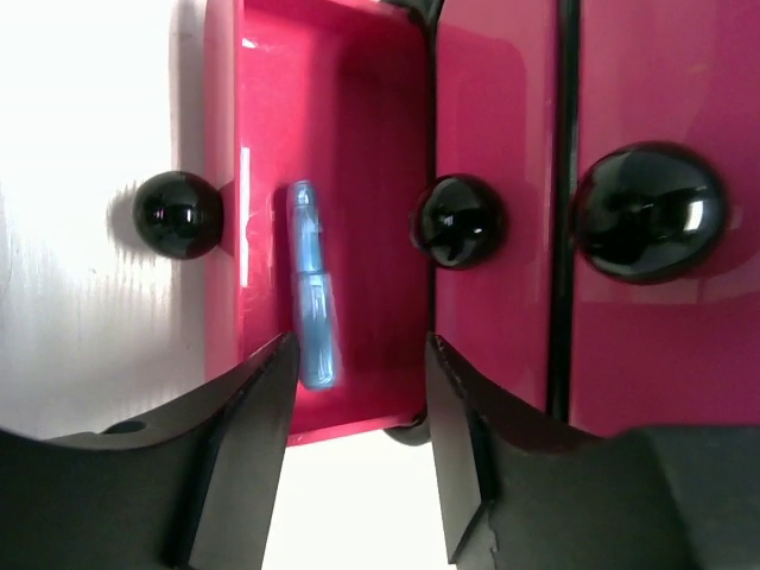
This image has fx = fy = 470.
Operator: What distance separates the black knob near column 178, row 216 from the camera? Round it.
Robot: roughly 6 inches
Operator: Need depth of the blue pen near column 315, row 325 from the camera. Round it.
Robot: roughly 8 inches
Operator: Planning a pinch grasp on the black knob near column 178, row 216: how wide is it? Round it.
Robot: roughly 1 inch
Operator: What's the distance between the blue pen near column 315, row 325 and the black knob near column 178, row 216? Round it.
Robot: roughly 3 inches
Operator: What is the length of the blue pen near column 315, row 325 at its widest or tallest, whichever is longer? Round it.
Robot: roughly 3 inches
